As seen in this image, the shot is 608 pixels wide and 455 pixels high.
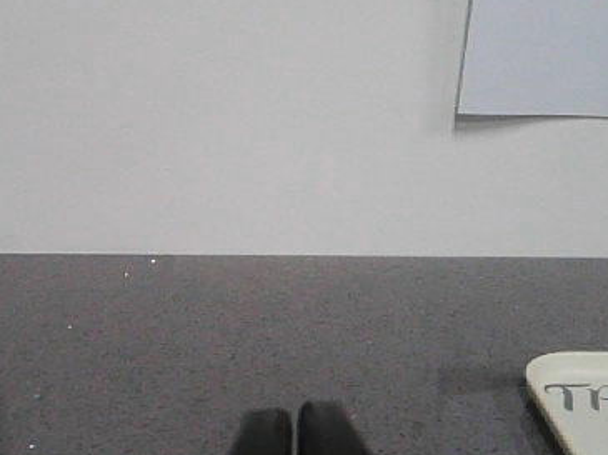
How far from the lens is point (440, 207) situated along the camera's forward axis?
26.01 inches

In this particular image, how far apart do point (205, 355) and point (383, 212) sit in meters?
0.234

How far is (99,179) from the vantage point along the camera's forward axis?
2.092ft

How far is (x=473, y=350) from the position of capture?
497 mm

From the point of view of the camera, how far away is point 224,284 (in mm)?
599

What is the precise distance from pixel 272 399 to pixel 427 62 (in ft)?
1.035

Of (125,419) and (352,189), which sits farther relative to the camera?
(352,189)

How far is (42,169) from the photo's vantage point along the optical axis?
0.632 meters

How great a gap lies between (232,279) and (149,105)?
5.80 inches

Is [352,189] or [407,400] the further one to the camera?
[352,189]

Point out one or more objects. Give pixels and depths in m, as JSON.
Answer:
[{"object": "grey worktop", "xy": [109, 390], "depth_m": 0.433}]

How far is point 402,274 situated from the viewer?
2.069 ft

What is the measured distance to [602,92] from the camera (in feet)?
2.102

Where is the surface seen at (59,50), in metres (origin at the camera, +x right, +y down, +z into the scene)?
(-0.182, -0.131, 0.612)

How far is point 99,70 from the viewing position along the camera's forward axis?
24.32 inches

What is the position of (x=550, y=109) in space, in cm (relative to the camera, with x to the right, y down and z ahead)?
(19.0, -9.1, 64.2)

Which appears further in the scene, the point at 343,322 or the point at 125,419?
the point at 343,322

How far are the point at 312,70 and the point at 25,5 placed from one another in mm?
215
